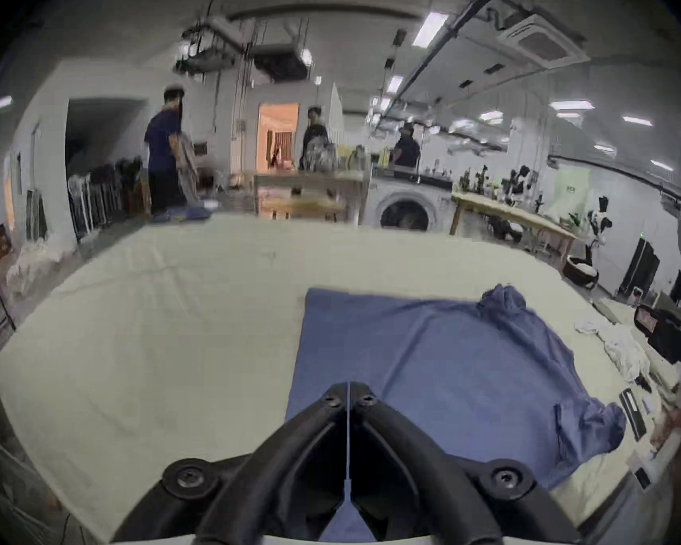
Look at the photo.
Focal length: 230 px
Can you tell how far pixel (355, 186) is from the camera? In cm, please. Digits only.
153.6
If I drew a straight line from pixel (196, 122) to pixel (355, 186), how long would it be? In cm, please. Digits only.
541.0
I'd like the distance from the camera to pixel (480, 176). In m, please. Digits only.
5.461
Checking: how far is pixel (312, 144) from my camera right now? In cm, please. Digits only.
152.9
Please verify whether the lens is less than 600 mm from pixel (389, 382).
yes
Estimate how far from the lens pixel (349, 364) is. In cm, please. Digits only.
33.1
